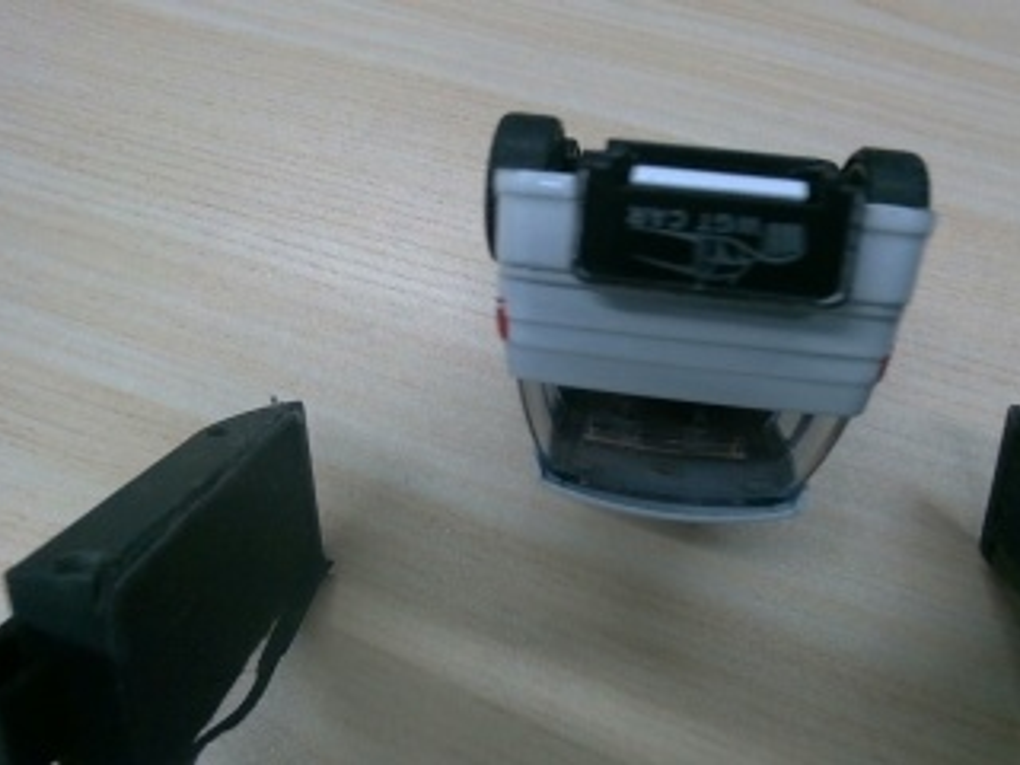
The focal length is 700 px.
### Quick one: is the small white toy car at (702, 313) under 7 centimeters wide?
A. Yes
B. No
A

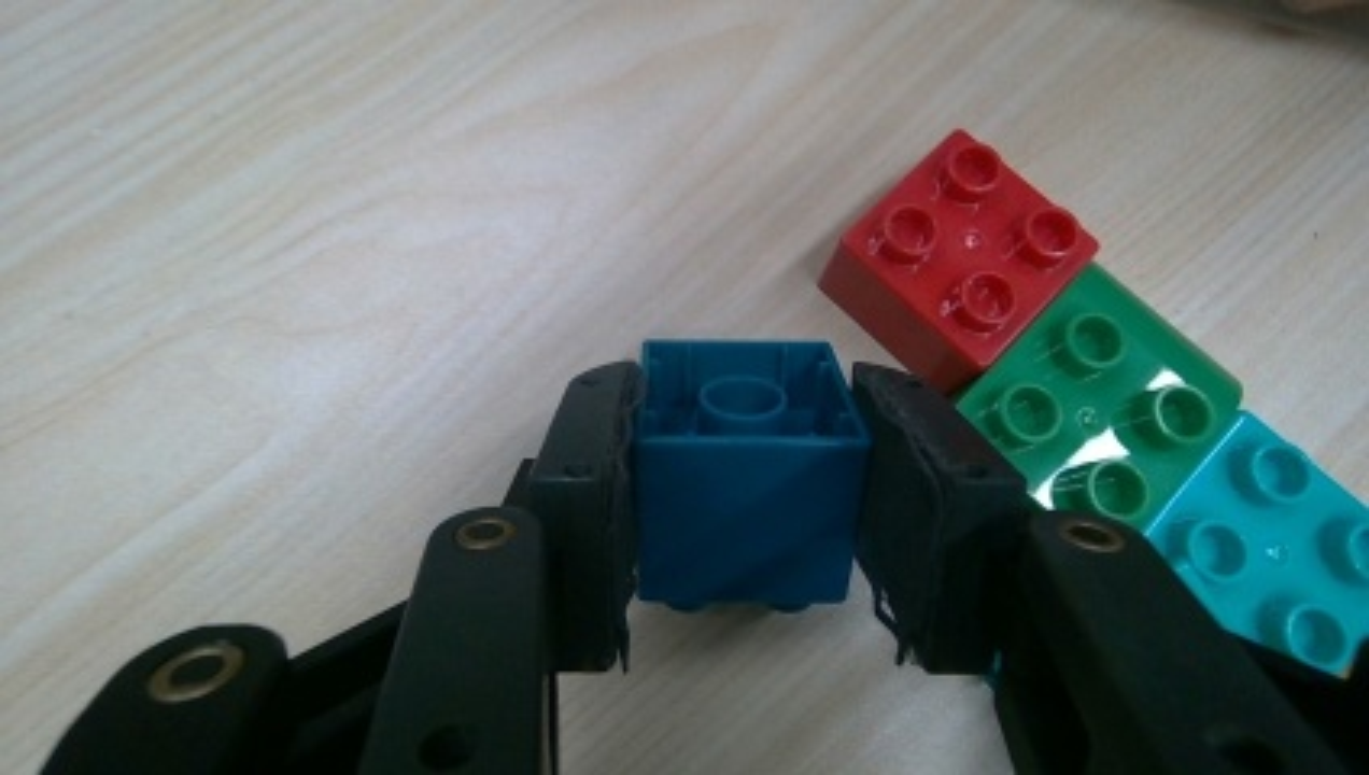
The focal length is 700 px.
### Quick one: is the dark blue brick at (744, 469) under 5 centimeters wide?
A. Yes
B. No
A

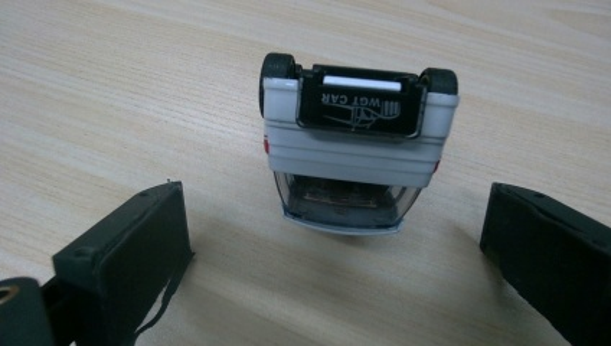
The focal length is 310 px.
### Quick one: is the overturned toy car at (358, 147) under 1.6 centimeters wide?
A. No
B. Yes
A

